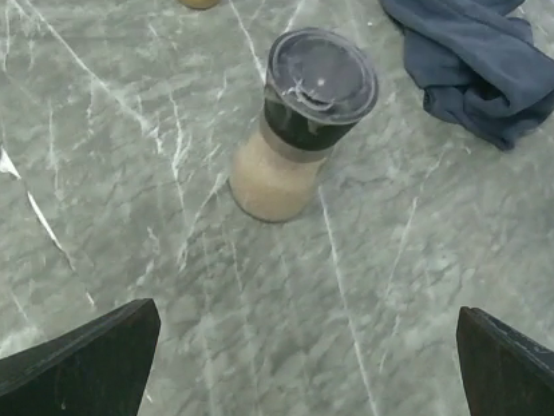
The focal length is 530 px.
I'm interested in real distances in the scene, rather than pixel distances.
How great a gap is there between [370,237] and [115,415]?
30.2cm

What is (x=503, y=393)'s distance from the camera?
0.102 meters

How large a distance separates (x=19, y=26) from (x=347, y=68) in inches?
10.10

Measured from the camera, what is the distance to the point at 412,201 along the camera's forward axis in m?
0.428

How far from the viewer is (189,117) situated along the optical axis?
40.8cm

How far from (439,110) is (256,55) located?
6.66 inches

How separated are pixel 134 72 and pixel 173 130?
0.055 metres

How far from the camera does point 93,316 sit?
32.7 cm

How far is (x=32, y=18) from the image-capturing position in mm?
411

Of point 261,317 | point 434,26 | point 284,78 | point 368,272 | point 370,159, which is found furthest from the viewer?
point 434,26

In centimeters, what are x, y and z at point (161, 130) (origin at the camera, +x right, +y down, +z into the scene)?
(-8.3, -5.6, 39.7)

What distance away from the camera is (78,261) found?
34.0 cm

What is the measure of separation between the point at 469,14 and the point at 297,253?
0.970ft

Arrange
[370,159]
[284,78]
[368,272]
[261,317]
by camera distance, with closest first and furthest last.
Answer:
[284,78], [261,317], [368,272], [370,159]

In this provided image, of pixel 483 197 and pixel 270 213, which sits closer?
pixel 270 213

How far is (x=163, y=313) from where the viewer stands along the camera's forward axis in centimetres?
33.8

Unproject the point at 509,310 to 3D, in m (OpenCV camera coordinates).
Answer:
(0.189, 0.083, 0.405)

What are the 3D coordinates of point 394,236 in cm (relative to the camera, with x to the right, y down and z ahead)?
(9.3, 2.2, 40.8)

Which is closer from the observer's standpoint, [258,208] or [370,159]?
[258,208]

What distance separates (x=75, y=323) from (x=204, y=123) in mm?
172

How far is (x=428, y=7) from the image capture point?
494 millimetres

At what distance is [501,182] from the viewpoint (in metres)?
0.464

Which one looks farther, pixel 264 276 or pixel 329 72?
pixel 264 276
